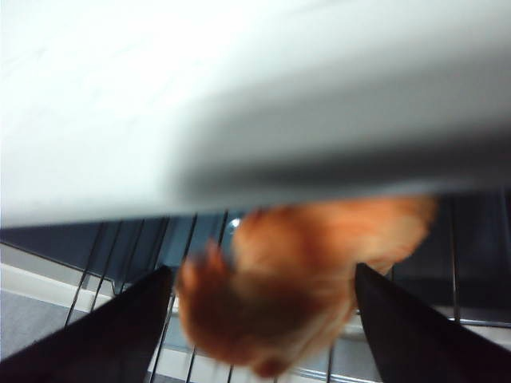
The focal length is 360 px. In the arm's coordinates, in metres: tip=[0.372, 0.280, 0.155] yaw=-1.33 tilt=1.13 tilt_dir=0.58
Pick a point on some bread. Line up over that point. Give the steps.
Bread: pixel (295, 278)
Spot straight below the gripper: (264, 276)
Error right in the image ≈ 0.012 m
Error up in the image ≈ -0.004 m
Image right, in the arm's axes = (cos(yaw), sin(yaw)) = (cos(-1.33), sin(-1.33)) = (0.238, -0.971)
Image up, in the arm's axes = (-sin(yaw), cos(yaw)) = (0.971, 0.238)
Move = error right × image right + error up × image up = 0.012 × (0.238, -0.971) + (-0.004) × (0.971, 0.238) = (-0.001, -0.013) m
Target = tip + move = (0.372, 0.280) + (-0.001, -0.013) = (0.371, 0.267) m
Length of the move = √((-0.001)² + (-0.013)²) = 0.013 m
Already lined up (within 0.02 m)? 0.013 < 0.02, so yes
